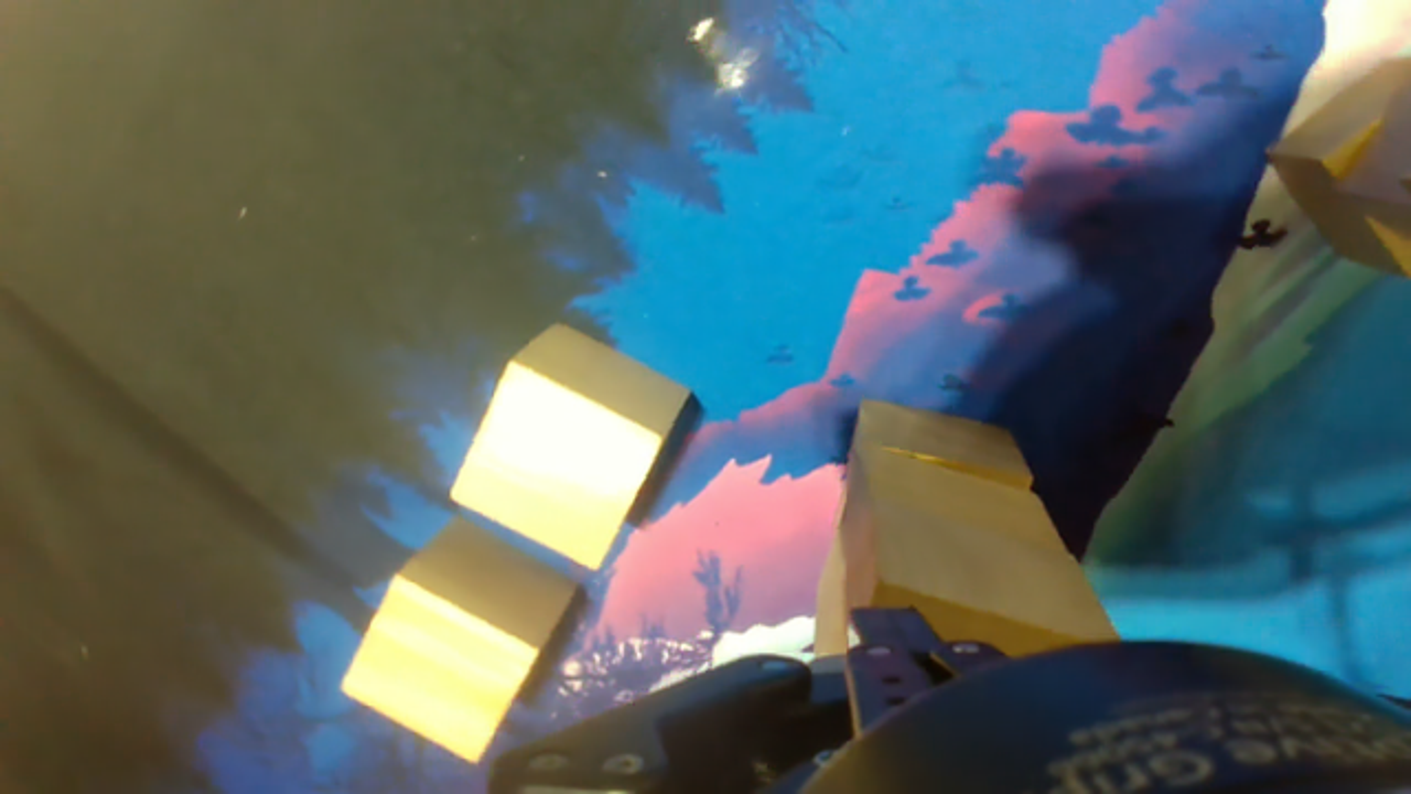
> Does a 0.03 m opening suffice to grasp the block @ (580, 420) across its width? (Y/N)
N
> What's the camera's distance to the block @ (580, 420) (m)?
Close to 0.35 m.
